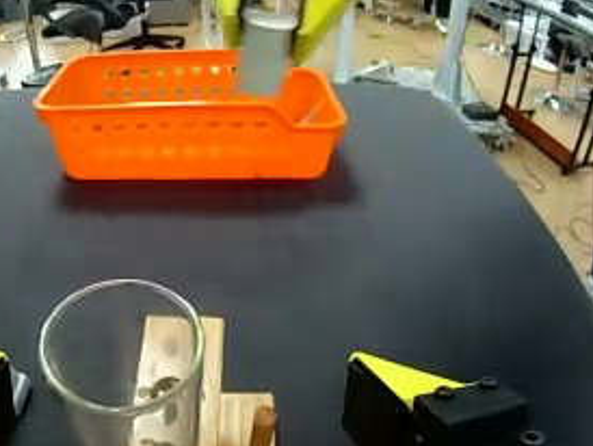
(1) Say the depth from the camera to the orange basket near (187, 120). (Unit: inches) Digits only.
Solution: 15.1
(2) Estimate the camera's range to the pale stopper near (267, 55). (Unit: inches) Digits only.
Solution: 5.7
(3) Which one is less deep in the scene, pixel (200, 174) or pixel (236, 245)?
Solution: pixel (236, 245)
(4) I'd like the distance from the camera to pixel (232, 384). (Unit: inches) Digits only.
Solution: 10.8
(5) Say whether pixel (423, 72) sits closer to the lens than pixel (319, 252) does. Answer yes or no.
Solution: No
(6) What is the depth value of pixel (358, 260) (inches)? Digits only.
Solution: 14.8
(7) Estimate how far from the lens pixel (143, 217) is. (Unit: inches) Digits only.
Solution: 15.3
